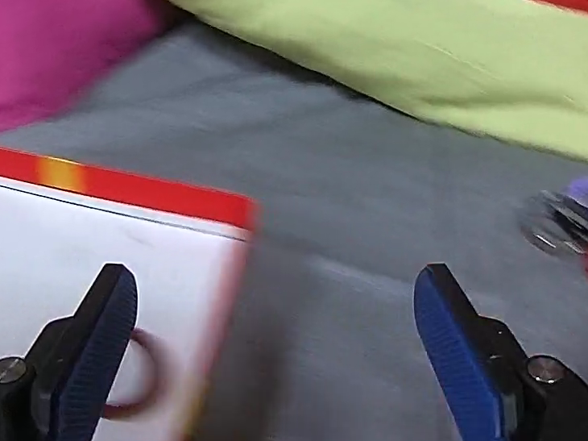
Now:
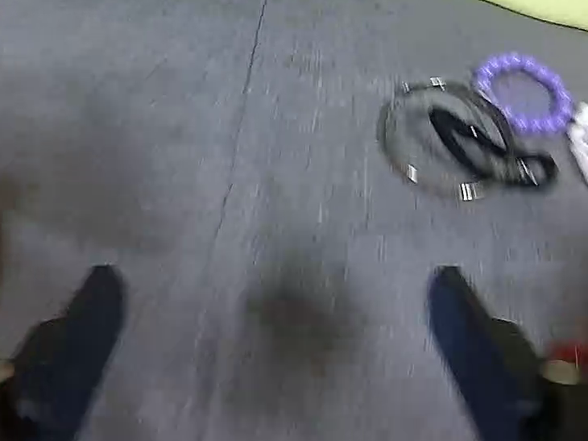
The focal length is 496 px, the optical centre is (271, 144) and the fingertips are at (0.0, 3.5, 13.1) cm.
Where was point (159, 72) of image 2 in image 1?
[390, 193]
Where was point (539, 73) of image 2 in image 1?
out of view
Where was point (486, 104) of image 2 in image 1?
[580, 208]
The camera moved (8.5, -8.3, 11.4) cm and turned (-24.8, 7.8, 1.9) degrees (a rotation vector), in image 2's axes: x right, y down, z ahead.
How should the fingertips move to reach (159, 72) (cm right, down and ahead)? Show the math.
Same point in image 1: (390, 193)
Lens distortion: small
Corrected for the turn = (390, 193) rotated by (24.8, -7.8, -1.9) degrees = (322, -30)
Shift in x = 322 - 159 = 163 px
Pixels from centre = 322 - 271 = 51 px
Depth = (focal length * move right - pixels from centre * move ahead) / shift = (496 * 8.5 - 51 * 11.4) / 163 = (4216 - 581.4) / 163 = 3634.6 / 163 = 22.3 cm
Right of the camera = (x - centre x) * depth / focal length = (159 - 271) * 22.3 / 496 = -5.0 cm
Down from the camera = (y - centre y) * depth / focal length = (72 - 144) * 22.3 / 496 = -3.2 cm
From the fingertips = (right, down, depth) - fingertips = (-5.0, -3.2, 22.3) - (0.0, 3.5, 13.1) = (-5.0, -6.7, 9.2) cm
Is that point where the fingertips would close? no
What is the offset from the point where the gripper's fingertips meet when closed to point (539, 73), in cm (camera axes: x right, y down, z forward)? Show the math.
Same point in image 1: out of view, so can't triangulate
Depth by eye ≈ 24.3 cm
Right of the camera ≈ 14.8 cm
Down from the camera ≈ -3.9 cm
From the fingertips = (right, down, depth) - fingertips = (14.8, -3.9, 24.3) - (0.0, 3.5, 13.1) = (14.8, -7.4, 11.2) cm
Is that point where the fingertips would close? no
